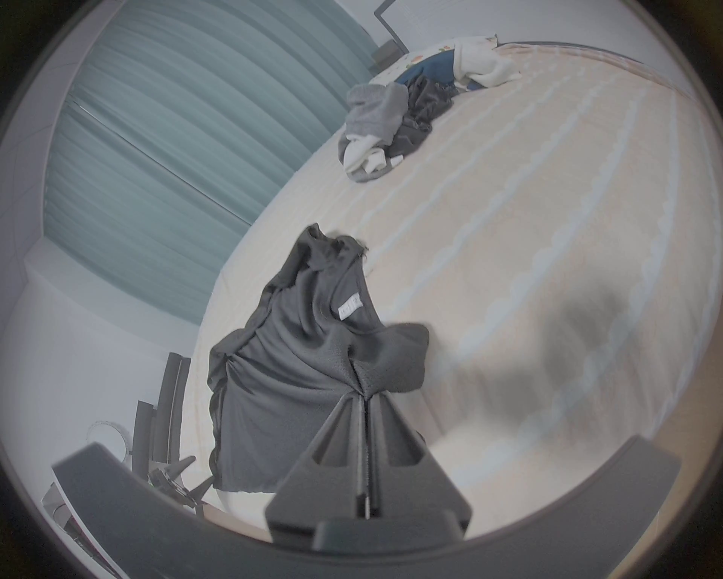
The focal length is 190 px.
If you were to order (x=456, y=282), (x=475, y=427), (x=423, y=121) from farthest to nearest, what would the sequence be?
(x=423, y=121) → (x=456, y=282) → (x=475, y=427)

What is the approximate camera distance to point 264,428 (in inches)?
8.00

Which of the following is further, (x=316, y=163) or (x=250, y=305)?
(x=316, y=163)

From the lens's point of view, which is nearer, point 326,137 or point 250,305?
point 250,305

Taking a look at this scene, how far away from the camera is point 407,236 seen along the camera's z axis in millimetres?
221

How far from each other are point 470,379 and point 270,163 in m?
1.674

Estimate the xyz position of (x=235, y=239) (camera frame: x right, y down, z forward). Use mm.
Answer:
(-1126, -448, 1546)

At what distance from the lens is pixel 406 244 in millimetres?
217

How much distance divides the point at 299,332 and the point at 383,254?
14.3 centimetres

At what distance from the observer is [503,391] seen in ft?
0.339

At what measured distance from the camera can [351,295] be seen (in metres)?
0.234

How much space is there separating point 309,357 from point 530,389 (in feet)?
0.635

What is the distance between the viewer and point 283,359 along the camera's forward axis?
0.241 m

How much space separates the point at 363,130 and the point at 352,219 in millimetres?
159

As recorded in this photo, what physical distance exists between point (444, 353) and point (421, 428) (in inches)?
2.38

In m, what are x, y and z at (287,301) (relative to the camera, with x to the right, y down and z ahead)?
(-0.123, 0.021, 0.315)

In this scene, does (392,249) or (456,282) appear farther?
(392,249)

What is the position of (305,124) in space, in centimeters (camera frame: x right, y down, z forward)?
(-39.5, -117.2, 110.5)

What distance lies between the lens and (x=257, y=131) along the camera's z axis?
3.400 feet

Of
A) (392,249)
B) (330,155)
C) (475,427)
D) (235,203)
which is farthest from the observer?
(235,203)

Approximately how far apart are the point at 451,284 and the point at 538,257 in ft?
0.251

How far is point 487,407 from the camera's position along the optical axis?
0.345ft

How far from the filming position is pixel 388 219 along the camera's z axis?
256 millimetres
